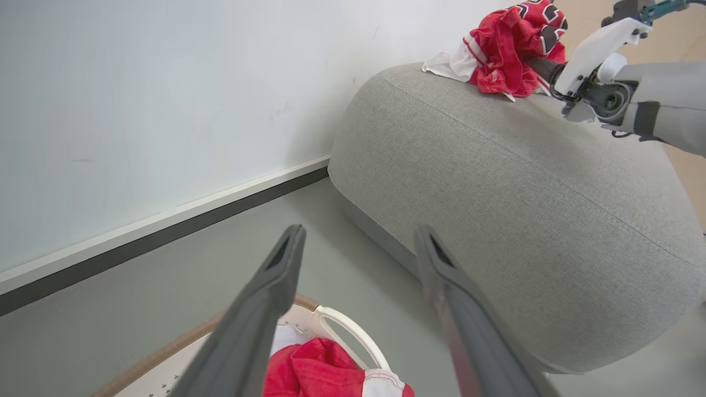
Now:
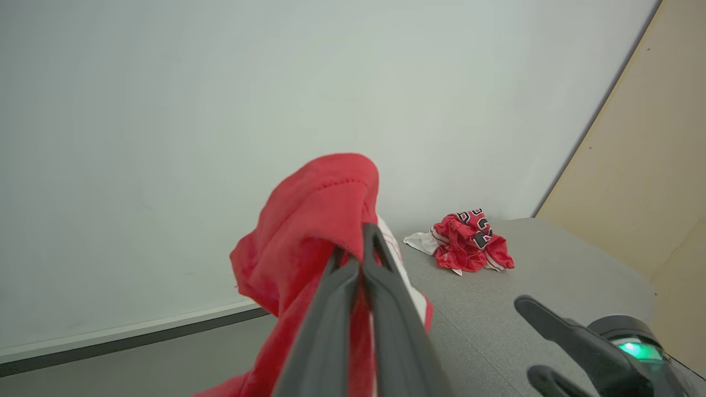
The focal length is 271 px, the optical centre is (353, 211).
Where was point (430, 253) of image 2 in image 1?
[466, 79]
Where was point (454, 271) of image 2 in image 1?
[506, 96]
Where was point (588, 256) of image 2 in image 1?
hidden
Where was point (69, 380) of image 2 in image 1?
out of view
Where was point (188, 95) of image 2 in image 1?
out of view
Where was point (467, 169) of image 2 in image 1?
out of view
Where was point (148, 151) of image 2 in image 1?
out of view
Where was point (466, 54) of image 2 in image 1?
out of view
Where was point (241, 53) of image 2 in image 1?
out of view
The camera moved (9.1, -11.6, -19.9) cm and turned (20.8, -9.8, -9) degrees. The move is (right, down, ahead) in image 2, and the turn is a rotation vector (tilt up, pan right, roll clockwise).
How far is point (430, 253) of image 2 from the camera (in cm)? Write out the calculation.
Same point in image 1: (466, 79)
Lens distortion: small
With the camera's turn undone = (466, 79) rotated by (-20.8, 9.8, 9) degrees = (524, 202)
Disparity in x = 524 - 430 = 94 px
Pixels from centre = 524 - 353 = 171 px
Depth = (focal length * move right - pixels from centre * move ahead) / disparity = (271 * 9.1 - 171 * (-19.9)) / 94 = (2466.1 - (-3402.9)) / 94 = 5869 / 94 = 62.4 cm
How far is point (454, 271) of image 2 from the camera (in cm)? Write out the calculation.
Same point in image 1: (506, 96)
Lens distortion: small
With the camera's turn undone = (506, 96) rotated by (-20.8, 9.8, 9) degrees = (570, 223)
Disparity in x = 570 - 454 = 116 px
Pixels from centre = 570 - 353 = 217 px
Depth = (focal length * move right - pixels from centre * move ahead) / disparity = (271 * 9.1 - 217 * (-19.9)) / 116 = (2466.1 - (-4318.3)) / 116 = 6784.4 / 116 = 58.5 cm
